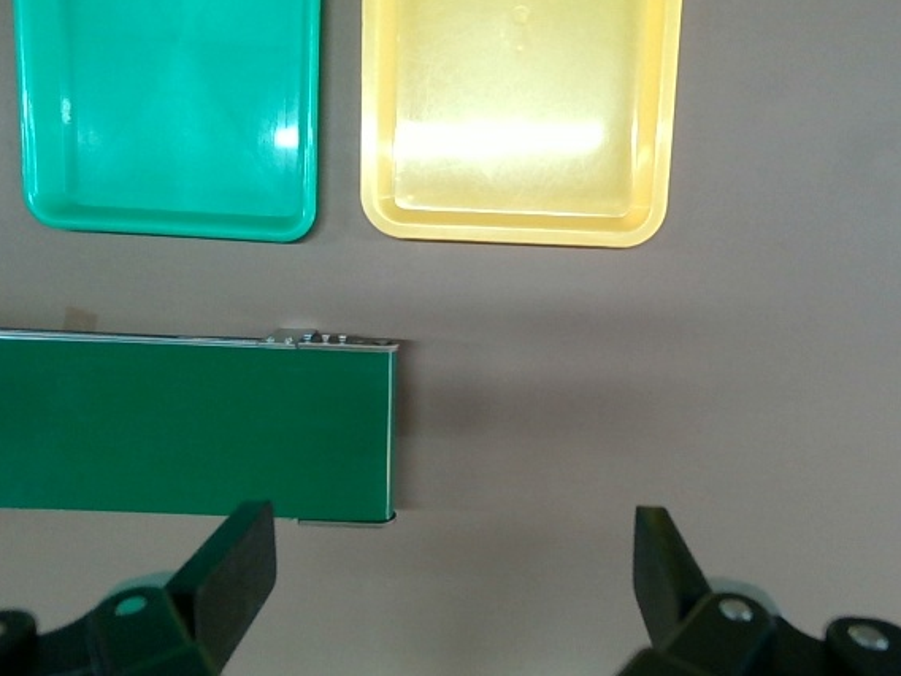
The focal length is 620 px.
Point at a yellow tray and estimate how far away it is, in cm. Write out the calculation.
Position in the image: (522, 32)
Endpoints: (364, 77), (675, 81)
Size in the image = √((675 - 364)² + (81 - 77)²) = 311 px
Real size ≈ 26.3 cm
Distance = focal length · real size / size in the image = 620 · 26.3 / 311 = 52.4 cm
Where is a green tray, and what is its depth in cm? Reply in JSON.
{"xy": [170, 26], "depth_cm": 52.9}
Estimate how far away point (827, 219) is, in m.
0.560
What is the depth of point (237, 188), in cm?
54.9
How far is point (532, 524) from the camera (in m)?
0.598
